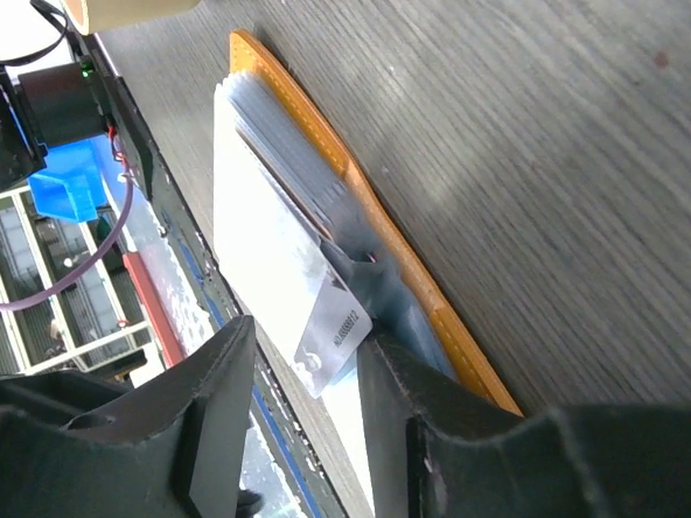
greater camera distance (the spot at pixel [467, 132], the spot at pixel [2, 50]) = the spot at pixel [2, 50]
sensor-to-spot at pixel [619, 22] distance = 6 cm
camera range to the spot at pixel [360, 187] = 13 cm
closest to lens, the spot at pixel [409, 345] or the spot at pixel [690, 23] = the spot at pixel [690, 23]
